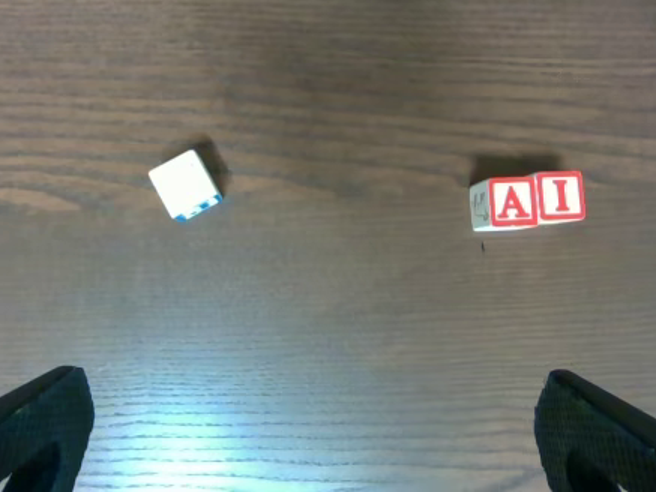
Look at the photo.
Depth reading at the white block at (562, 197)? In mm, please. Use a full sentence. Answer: By my estimate, the white block at (562, 197) is 293 mm from the camera.
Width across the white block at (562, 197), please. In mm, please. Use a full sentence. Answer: For the white block at (562, 197), the width is 29 mm.
